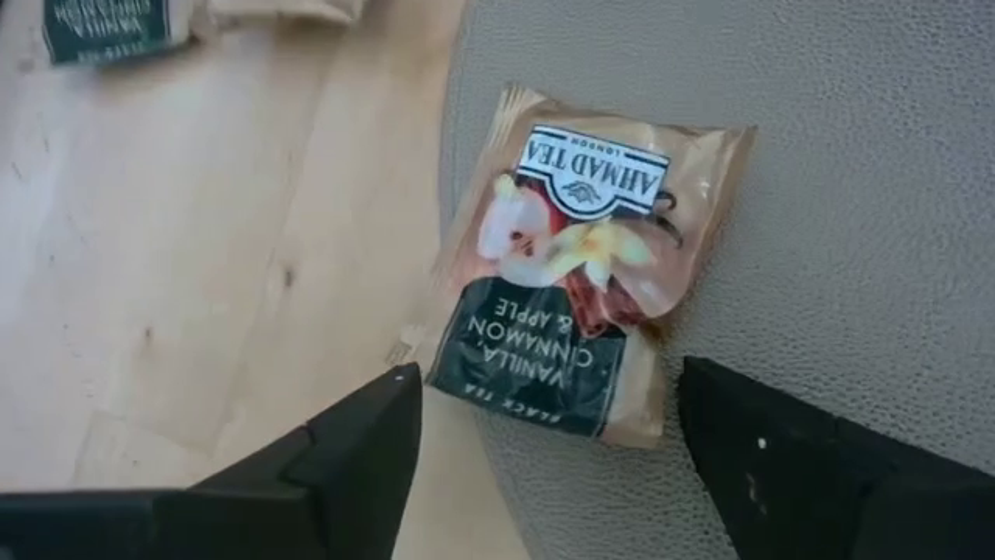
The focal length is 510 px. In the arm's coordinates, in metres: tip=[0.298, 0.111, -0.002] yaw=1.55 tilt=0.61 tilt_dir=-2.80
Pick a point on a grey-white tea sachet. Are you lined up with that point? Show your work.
Grey-white tea sachet: at (583, 255)
Where the gripper would land, going straight down: (548, 372)
Gap right in the picture ≈ 0.010 m
Gap up in the picture ≈ 0.021 m
Picture right, in the arm's axes = (cos(yaw), sin(yaw)) = (cos(1.55), sin(1.55)) = (0.021, 1.000)
Picture up, in the arm's axes = (-sin(yaw), cos(yaw)) = (-1.000, 0.021)
Move = gap right · picture right + gap up · picture up = 0.010 · (0.021, 1.000) + 0.021 · (-1.000, 0.021) = (-0.021, 0.010) m
New position = tip + move = (0.298, 0.111) + (-0.021, 0.010) = (0.277, 0.121) m
Distance to move = √((-0.021)² + 0.010²) = 0.023 m
Lined up (within 0.02 m)? 0.023 ≥ 0.02, so no
